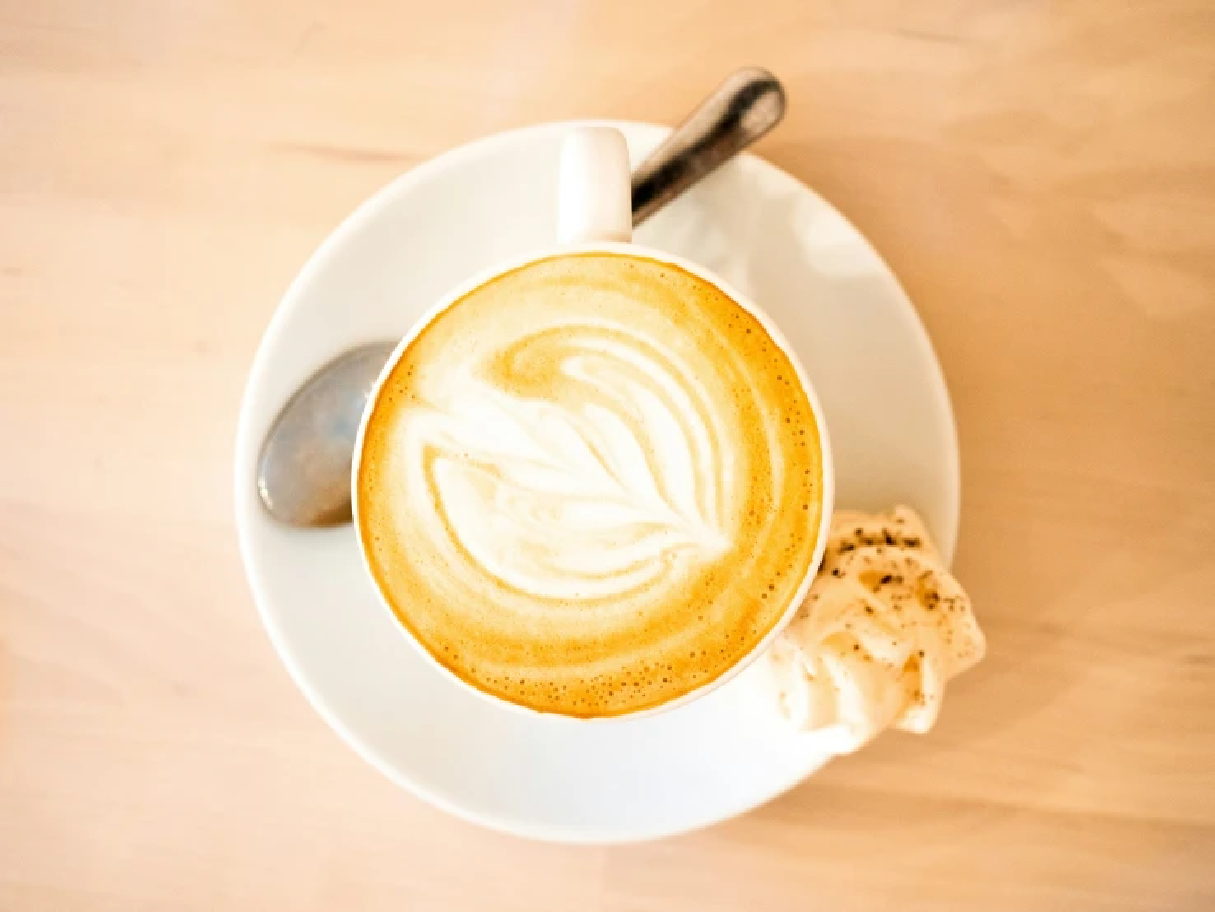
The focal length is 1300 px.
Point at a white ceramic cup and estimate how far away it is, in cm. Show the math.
Pixel: (613, 236)
Edge pixels: (573, 132), (652, 710)
Size in pixels = sqrt((652 - 573)^2 + (710 - 132)^2) = 583 px
Real size ≈ 11.1 cm
Depth = focal length * real size / size in pixels = 1300 * 11.1 / 583 = 24.8 cm
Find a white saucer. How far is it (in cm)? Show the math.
Pixel: (344, 603)
Edge pixels: (404, 781), (764, 163)
Size in pixels = sqrt((764 - 404)^2 + (781 - 163)^2) = 715 px
Real size ≈ 15.6 cm
Depth = focal length * real size / size in pixels = 1300 * 15.6 / 715 = 28.4 cm
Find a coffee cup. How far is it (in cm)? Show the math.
Pixel: (595, 468)
Edge pixels: (585, 715), (605, 127)
Size in pixels = sqrt((605 - 585)^2 + (715 - 127)^2) = 588 px
Real size ≈ 11.2 cm
Depth = focal length * real size / size in pixels = 1300 * 11.2 / 588 = 24.8 cm
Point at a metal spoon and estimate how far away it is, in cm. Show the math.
Pixel: (351, 379)
Edge pixels: (257, 488), (776, 83)
Size in pixels = sqrt((776 - 257)^2 + (488 - 83)^2) = 658 px
Real size ≈ 14.5 cm
Depth = focal length * real size / size in pixels = 1300 * 14.5 / 658 = 28.6 cm
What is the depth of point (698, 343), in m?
0.25
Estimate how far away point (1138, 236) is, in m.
0.30
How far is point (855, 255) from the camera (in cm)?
27.8
